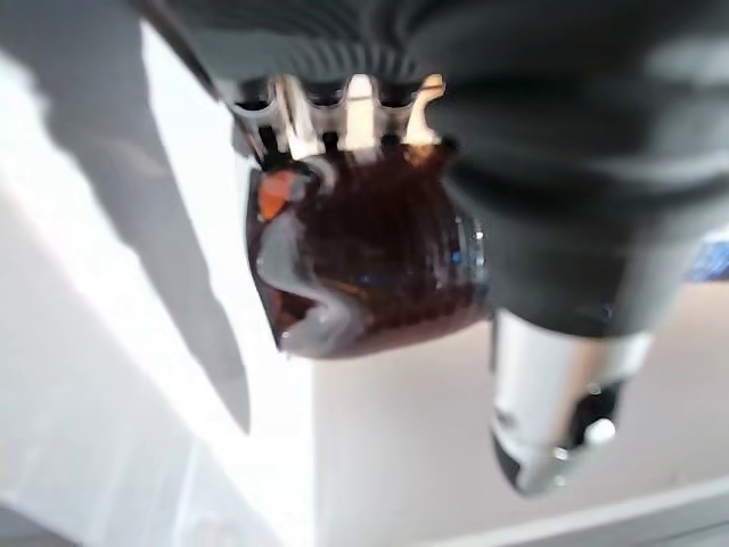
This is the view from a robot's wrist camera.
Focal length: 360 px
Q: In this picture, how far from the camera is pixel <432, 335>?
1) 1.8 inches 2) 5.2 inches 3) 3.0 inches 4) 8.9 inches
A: 2)
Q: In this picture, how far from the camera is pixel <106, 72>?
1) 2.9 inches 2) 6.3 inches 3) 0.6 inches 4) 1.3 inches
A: 1)
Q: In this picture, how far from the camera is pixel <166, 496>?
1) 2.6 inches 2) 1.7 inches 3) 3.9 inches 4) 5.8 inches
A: 3)
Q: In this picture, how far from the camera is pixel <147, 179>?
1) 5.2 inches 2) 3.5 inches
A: 2)
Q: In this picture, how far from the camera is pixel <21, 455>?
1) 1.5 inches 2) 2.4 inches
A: 2)
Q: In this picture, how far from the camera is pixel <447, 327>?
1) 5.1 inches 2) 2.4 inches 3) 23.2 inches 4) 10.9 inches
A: 1)
